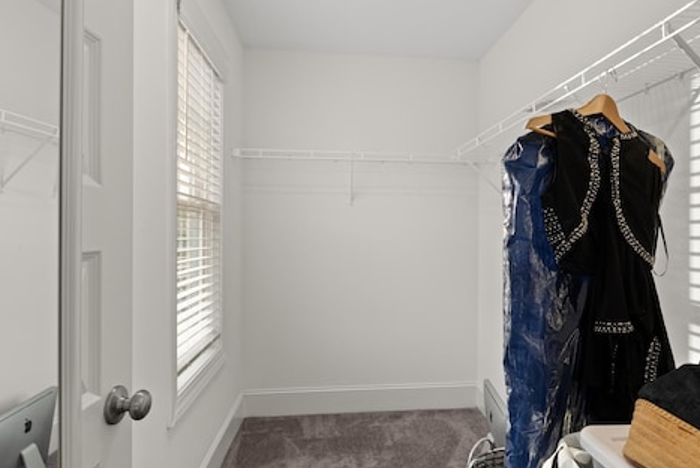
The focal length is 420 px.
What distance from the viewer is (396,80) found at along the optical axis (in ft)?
9.96

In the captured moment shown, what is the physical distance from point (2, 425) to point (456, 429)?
104 inches

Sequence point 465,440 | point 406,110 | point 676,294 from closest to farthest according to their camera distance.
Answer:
1. point 676,294
2. point 465,440
3. point 406,110

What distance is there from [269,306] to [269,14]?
6.23 ft

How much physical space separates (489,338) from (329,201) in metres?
1.47

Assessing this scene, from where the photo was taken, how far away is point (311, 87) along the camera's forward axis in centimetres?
300

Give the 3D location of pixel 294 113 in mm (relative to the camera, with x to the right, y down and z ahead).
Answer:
(-381, -858, 2996)

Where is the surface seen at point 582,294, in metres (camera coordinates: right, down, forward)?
(0.60, 0.16, 1.04)

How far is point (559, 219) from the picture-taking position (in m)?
1.00

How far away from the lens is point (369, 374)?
3.04 metres

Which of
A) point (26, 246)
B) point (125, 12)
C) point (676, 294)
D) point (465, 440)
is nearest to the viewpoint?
point (26, 246)

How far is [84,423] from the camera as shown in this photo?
2.62 ft

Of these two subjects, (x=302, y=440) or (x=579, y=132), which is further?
(x=302, y=440)

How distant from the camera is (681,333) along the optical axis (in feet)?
4.10

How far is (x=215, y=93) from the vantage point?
2.40m

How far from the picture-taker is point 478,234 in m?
3.07

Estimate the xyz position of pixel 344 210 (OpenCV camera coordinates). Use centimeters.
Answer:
(-3, -17, 303)

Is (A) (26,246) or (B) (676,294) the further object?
(B) (676,294)

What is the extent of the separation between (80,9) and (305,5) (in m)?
1.90

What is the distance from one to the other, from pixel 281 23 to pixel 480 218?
188cm

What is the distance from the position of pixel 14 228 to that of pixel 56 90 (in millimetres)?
248

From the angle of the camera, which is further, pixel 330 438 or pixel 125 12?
pixel 330 438

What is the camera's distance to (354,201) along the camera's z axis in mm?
3022
